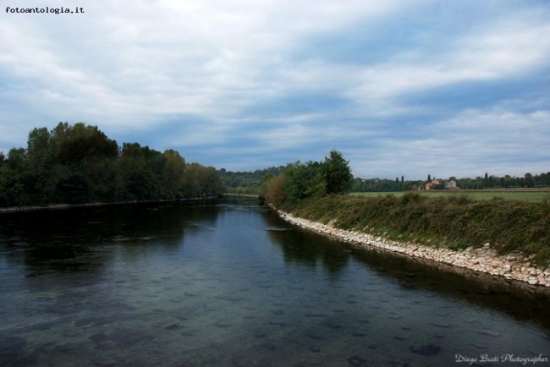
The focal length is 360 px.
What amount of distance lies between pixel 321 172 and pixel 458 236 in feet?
126

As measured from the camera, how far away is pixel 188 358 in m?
10.0

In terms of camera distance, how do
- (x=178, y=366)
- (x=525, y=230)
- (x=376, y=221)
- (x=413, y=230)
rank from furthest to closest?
(x=376, y=221)
(x=413, y=230)
(x=525, y=230)
(x=178, y=366)

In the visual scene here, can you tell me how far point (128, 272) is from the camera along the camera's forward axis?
1997 centimetres

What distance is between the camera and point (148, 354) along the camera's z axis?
10.2 m

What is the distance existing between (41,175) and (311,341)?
6860 cm

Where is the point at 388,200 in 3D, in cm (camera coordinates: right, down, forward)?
(1137, 173, 3600)

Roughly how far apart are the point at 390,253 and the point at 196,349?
2045 cm

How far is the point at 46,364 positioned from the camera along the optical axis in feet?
31.2

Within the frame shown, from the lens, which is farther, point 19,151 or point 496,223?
point 19,151

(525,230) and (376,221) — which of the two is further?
(376,221)

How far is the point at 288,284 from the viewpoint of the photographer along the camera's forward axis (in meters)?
18.3

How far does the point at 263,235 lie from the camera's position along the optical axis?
3856 centimetres

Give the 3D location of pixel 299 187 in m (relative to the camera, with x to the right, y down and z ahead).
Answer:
(4.63, 0.71, 66.88)

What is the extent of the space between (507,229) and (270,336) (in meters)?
17.1

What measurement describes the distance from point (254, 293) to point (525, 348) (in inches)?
404

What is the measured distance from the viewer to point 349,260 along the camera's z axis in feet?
80.3

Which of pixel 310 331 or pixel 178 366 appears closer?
pixel 178 366

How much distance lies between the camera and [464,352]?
423 inches

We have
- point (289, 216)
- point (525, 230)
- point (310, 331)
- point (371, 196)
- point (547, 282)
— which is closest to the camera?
point (310, 331)

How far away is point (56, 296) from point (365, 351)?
12719 millimetres

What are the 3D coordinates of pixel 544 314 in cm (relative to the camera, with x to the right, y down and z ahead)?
(1019, 497, 1362)

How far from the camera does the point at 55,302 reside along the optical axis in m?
14.4
